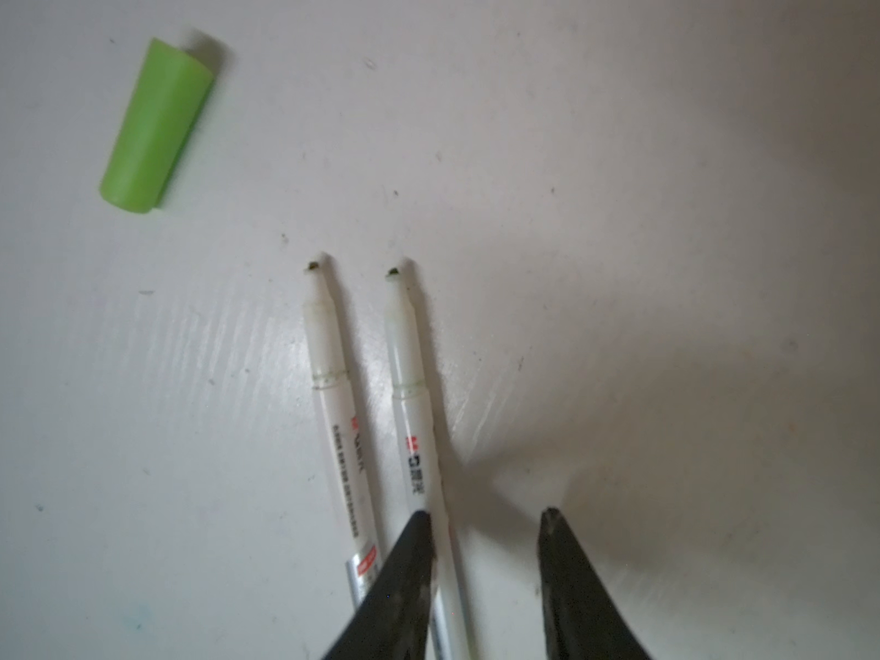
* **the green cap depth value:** 9 centimeters
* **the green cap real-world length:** 4 centimeters
